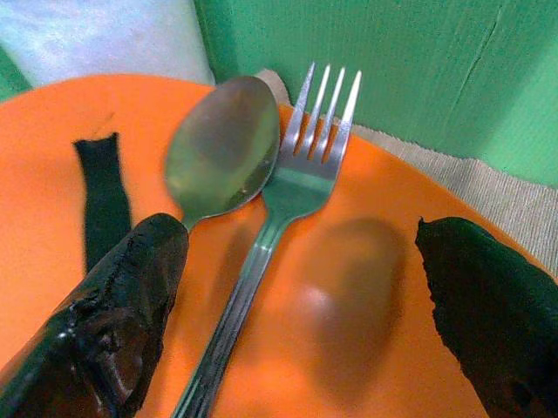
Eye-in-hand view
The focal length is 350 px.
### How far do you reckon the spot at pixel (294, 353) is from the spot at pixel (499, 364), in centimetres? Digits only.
5.3

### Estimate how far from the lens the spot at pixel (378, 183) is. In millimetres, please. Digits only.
131

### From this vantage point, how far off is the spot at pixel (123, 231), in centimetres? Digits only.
12.3

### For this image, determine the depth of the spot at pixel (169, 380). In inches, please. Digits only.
3.8

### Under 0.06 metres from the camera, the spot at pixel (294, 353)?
No.

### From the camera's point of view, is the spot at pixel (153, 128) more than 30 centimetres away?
No.

